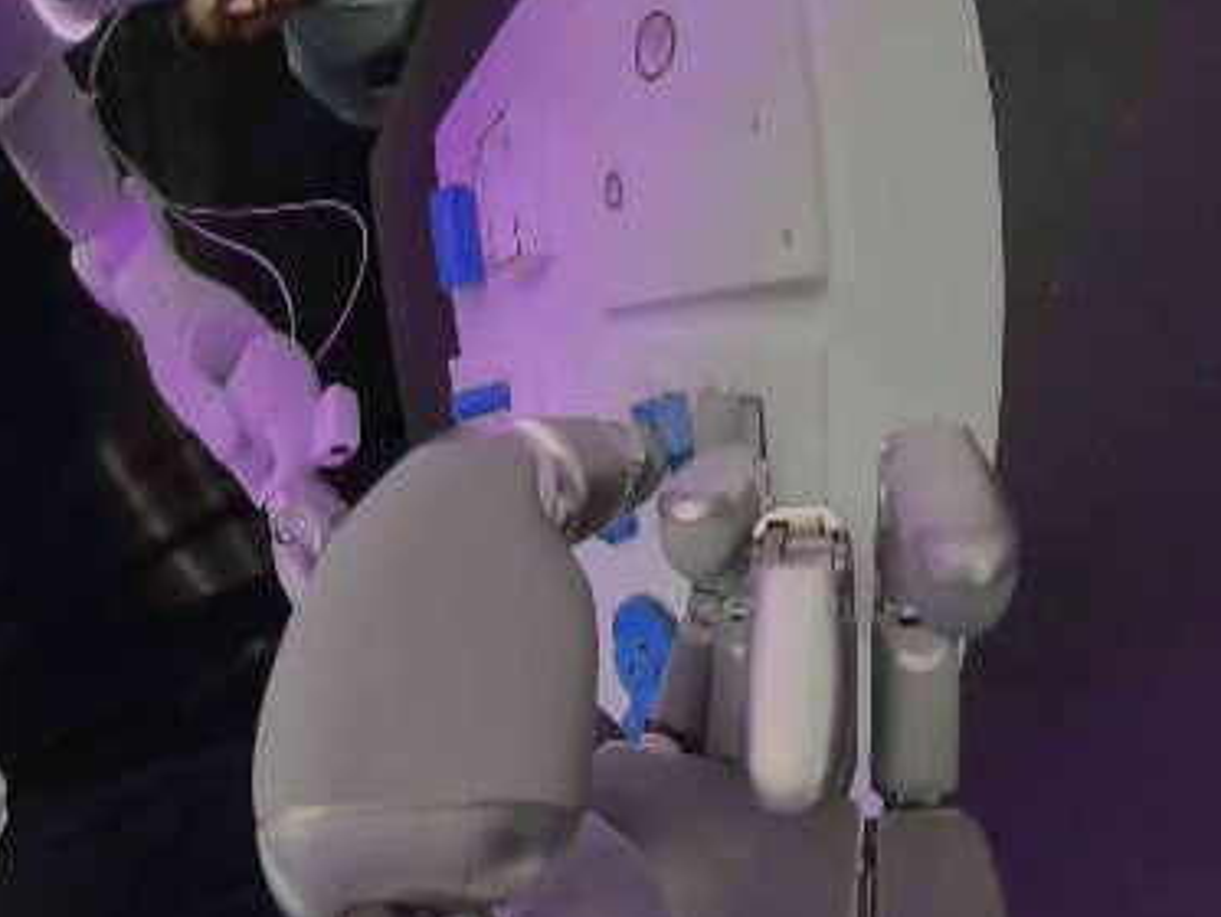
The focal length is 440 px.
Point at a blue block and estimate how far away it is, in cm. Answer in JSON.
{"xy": [456, 237], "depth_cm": 27.2}
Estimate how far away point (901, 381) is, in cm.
11.1
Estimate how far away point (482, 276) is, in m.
0.29
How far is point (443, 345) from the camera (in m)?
0.42
